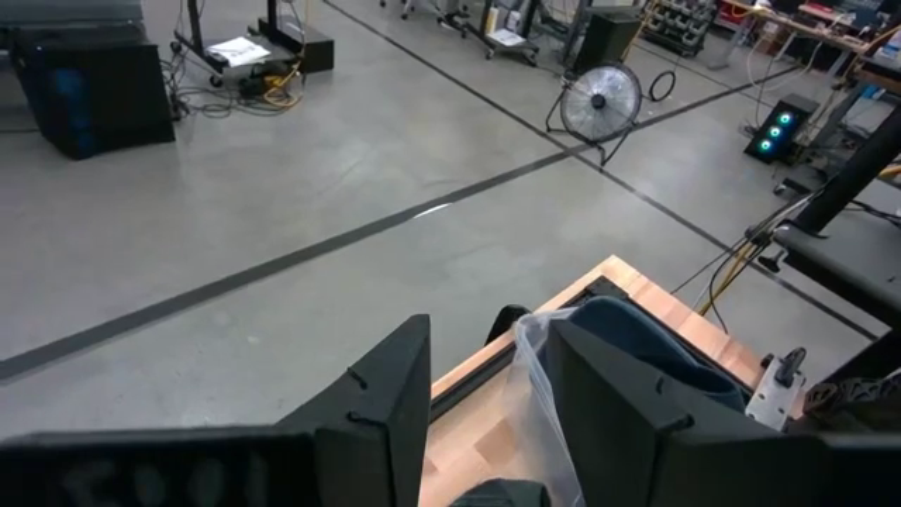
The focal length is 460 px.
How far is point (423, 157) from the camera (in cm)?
290.3
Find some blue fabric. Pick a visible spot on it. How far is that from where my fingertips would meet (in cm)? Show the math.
Where the fingertips would meet: pixel (496, 337), depth: about 11.0 cm
Blue fabric: pixel (608, 317), depth: about 56.3 cm
Forward = object depth - fingertip depth = 56.3 - 11.0 = 45.3 cm
Right of the fingertips: about 18.1 cm
Down from the fingertips: about 5.5 cm
Distance = sqrt(forward^2 + right^2 + down^2) = sqrt(45.3^2 + 18.1^2 + 5.5^2) = 49.1 cm
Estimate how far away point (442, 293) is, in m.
2.053
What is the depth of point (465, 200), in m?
2.631
